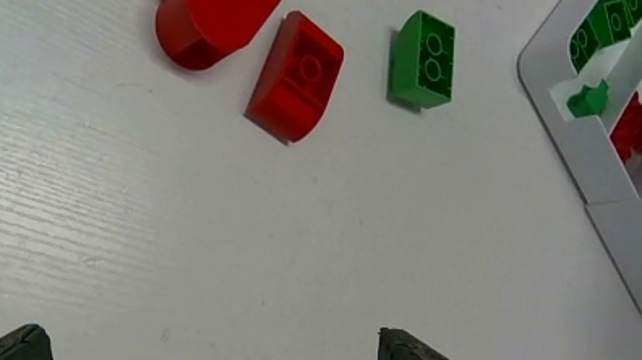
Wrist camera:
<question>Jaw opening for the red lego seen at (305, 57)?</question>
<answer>Something like 0.04 meters.</answer>
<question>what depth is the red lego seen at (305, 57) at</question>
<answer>It's about 0.32 meters away.</answer>
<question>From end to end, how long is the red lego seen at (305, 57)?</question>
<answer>Looks like 0.06 meters.</answer>
